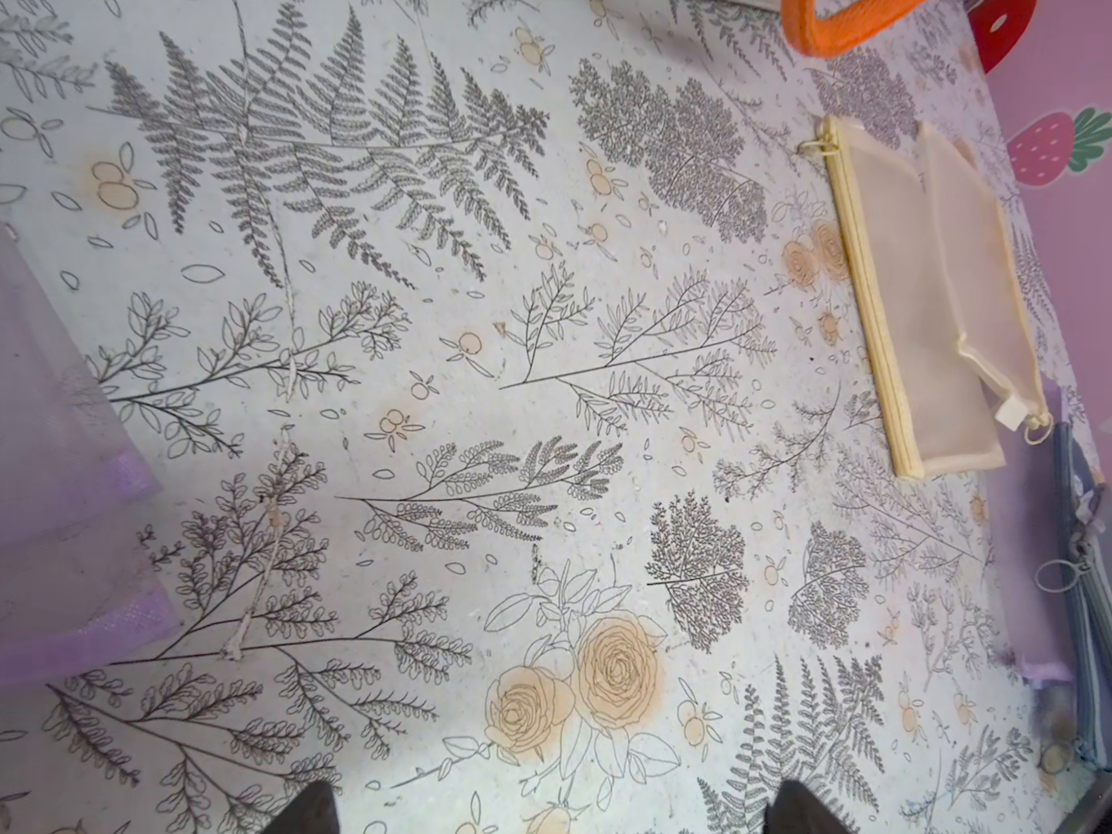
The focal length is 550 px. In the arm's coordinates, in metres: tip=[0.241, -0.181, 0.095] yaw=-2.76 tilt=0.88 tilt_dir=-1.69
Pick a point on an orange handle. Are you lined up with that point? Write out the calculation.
Orange handle: at (823, 37)
Going straight down, the gripper lands at: (422, 738)
Error right in the picture ≈ 0.131 m
Error up in the picture ≈ 0.257 m
Picture right, in the arm's axes = (cos(yaw), sin(yaw)) = (cos(-2.76), sin(-2.76)) = (-0.928, -0.372)
Picture up, in the arm's axes = (-sin(yaw), cos(yaw)) = (0.372, -0.928)
Move = error right * picture right + error up * picture up = 0.131 * (-0.928, -0.372) + 0.257 * (0.372, -0.928) = (-0.026, -0.287) m
Goal = tip + move = (0.241, -0.181) + (-0.026, -0.287) = (0.215, -0.468) m
Distance to move = sqrt((-0.026)^2 + (-0.287)^2) = 0.288 m
Lined up (within 0.02 m)? 0.288 >= 0.02, so no
